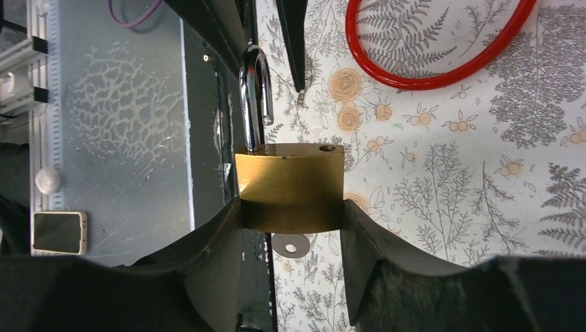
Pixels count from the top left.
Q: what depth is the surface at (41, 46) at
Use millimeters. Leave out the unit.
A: 620
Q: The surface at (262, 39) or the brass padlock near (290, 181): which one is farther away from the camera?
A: surface at (262, 39)
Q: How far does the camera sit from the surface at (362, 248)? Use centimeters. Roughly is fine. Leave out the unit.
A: 9
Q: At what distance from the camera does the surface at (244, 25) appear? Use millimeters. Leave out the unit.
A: 413
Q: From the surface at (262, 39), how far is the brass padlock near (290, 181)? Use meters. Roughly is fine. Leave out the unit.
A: 0.33
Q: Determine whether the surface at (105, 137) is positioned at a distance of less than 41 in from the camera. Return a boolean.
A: true
